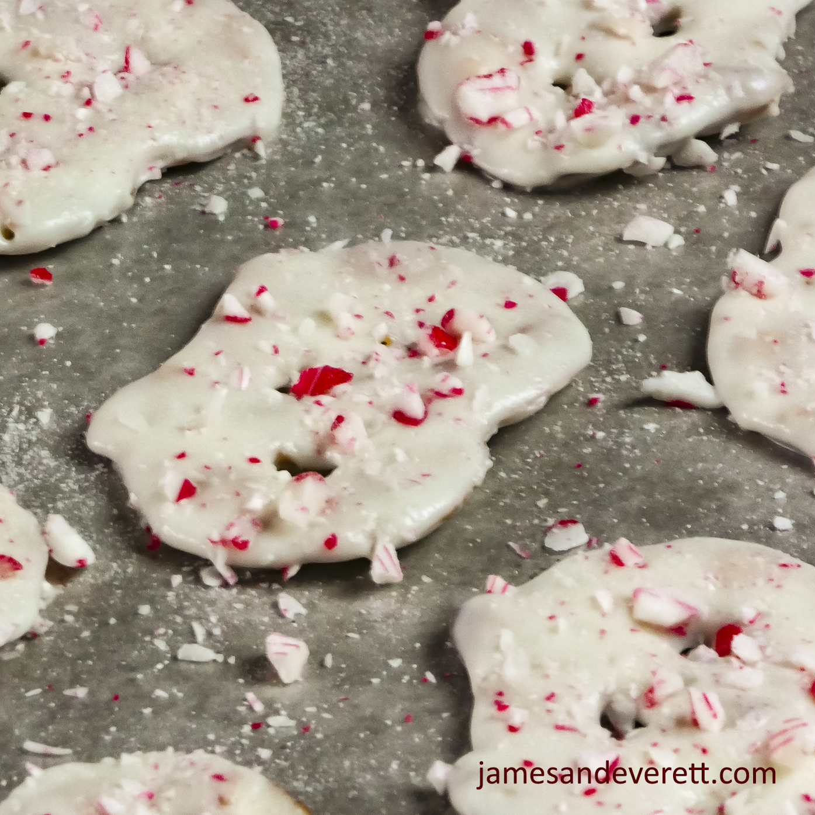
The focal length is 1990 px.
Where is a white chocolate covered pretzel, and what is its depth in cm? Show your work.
Pixel: (336, 402)
Endpoints: (128, 486), (567, 309)
Size in pixels = sqrt((567 - 128)^2 + (486 - 309)^2) = 473 px
Physical size ≈ 6.3 cm
Depth = focal length * physical size / size in pixels = 1990 * 6.3 / 473 = 26.5 cm
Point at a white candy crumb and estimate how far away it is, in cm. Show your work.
Pixel: (683, 389)
Endpoints: (642, 381), (722, 401)
Size in pixels = sqrt((722 - 642)^2 + (401 - 381)^2) = 82 px
Physical size ≈ 1.1 cm
Depth = focal length * physical size / size in pixels = 1990 * 1.1 / 82 = 26.7 cm
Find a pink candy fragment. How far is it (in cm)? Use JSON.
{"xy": [662, 609], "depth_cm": 24.1}
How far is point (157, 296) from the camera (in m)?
0.283
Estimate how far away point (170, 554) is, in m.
0.255
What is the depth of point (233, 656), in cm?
24.4
